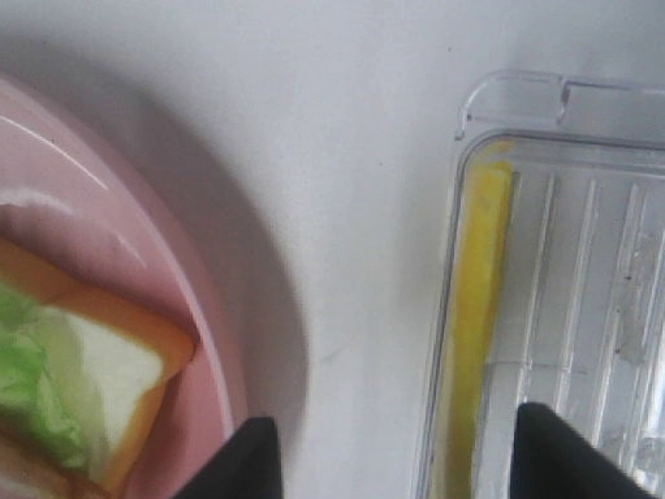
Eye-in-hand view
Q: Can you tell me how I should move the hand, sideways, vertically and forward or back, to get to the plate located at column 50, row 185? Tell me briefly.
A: Shift 3.6 inches left, 1.3 inches up and 3.3 inches forward.
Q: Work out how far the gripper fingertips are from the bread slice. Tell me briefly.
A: The bread slice is 3.7 inches away.
